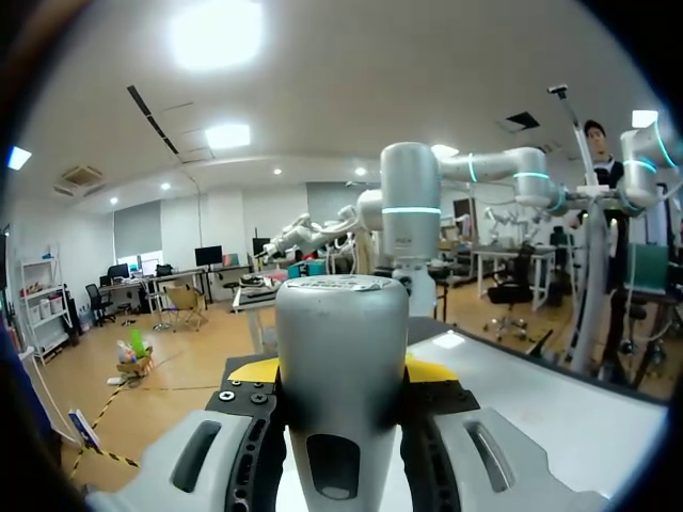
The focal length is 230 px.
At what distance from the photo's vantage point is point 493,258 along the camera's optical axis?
3.459 meters

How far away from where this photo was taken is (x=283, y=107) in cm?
204.4

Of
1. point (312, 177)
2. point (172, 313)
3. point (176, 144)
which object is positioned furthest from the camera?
point (312, 177)

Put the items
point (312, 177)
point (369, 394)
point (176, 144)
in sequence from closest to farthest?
point (369, 394) < point (176, 144) < point (312, 177)

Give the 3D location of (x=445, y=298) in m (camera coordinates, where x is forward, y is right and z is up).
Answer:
(2.178, 1.022, -0.353)

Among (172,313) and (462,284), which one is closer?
(172,313)

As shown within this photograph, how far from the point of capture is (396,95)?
6.485 ft

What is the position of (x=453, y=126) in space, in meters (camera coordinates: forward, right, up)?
(2.613, 1.561, 2.035)

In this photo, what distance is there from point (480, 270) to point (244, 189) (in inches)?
192.16

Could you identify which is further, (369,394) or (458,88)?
(458,88)

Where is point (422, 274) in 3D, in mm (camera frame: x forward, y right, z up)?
(348, 120, -17)

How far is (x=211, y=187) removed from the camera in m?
4.018

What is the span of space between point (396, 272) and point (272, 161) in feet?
12.551

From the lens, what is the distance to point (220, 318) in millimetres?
3281

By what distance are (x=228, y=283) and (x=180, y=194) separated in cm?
235.6

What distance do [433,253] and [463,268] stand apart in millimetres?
4445

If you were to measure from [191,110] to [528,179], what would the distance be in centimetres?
280.4

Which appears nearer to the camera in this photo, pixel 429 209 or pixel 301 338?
pixel 301 338

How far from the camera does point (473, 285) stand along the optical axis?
3.957 metres

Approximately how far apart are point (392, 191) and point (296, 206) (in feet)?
16.061

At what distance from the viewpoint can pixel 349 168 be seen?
14.447 feet

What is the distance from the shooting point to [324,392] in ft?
0.223

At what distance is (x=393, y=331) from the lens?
7.3 cm
